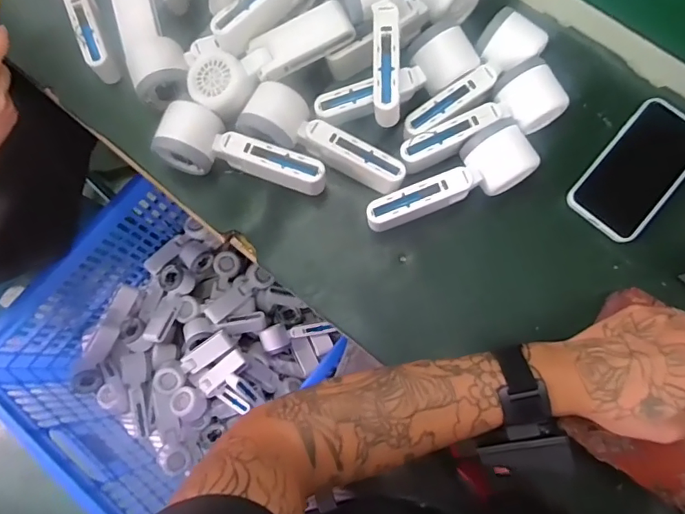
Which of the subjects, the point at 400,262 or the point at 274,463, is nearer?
the point at 274,463

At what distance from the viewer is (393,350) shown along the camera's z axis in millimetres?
468

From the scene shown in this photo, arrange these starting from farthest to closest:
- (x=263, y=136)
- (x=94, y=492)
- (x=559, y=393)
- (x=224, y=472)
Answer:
(x=94, y=492) → (x=263, y=136) → (x=559, y=393) → (x=224, y=472)

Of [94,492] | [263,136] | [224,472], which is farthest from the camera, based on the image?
[94,492]

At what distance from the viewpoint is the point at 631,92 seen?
508mm

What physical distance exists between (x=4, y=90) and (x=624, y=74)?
0.62m

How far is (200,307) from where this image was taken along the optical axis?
102.3 cm

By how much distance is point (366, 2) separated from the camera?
1.540 feet

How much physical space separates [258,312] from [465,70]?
2.278ft

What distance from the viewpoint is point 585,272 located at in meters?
0.48

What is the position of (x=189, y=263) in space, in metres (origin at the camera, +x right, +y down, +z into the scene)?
(-0.316, 0.014, 1.039)

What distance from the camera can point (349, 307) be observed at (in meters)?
0.48

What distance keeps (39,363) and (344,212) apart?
0.76 meters

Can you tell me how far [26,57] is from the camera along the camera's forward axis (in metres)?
0.52

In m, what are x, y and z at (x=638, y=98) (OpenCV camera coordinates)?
(0.299, -0.160, 0.507)

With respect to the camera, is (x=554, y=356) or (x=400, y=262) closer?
(x=554, y=356)

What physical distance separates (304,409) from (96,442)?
0.66m

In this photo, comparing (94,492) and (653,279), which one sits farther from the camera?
(94,492)

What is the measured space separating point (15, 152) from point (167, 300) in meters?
0.38

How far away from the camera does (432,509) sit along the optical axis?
0.55 meters

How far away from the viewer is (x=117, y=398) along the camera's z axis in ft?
3.19

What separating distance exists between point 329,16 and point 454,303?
0.986ft

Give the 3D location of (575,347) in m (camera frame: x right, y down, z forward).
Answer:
(0.182, 0.071, 0.393)
